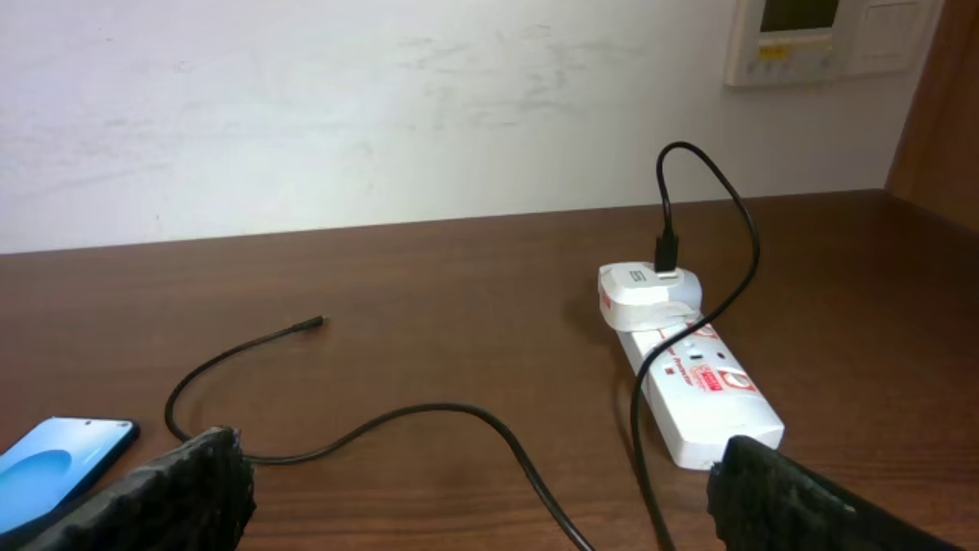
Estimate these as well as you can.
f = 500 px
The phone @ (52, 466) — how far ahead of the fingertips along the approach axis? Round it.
About 15 centimeters.

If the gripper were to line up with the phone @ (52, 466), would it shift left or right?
Going by the photo, left.

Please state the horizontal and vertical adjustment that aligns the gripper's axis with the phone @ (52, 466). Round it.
Go 27 centimeters to the left and 16 centimeters down.

